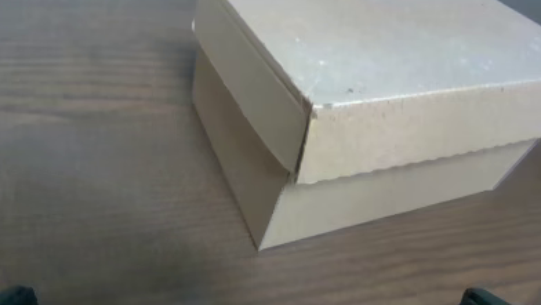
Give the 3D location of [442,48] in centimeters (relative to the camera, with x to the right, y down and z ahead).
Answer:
(8.9, -5.4, 23.9)

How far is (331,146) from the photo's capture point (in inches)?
7.61

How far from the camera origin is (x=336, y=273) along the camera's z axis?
0.856ft

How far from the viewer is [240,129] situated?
0.840 feet

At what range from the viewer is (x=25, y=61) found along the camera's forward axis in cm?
32.3

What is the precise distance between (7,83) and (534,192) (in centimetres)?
39.4

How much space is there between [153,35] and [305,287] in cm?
24.9

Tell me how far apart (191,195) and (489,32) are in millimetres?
200

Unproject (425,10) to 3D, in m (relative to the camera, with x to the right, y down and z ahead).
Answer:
(0.093, -0.085, 0.275)

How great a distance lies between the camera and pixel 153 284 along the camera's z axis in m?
0.231

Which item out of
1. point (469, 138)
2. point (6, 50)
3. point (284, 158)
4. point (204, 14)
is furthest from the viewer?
point (6, 50)

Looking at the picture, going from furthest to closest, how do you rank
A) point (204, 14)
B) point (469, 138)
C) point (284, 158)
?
point (204, 14) → point (469, 138) → point (284, 158)

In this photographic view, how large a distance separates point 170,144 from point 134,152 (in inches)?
0.97

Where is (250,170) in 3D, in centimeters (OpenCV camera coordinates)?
(-1.2, 1.0, 25.2)

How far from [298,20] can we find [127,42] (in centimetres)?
18.9

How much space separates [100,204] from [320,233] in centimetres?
13.3

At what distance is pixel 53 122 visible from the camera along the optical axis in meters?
0.289

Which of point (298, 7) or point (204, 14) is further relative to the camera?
point (204, 14)

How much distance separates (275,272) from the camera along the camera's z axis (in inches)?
9.93

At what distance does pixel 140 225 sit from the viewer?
252 millimetres

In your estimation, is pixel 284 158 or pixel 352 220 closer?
pixel 284 158

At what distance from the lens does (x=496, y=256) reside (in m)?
0.297

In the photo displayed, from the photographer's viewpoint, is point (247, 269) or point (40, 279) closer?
point (40, 279)
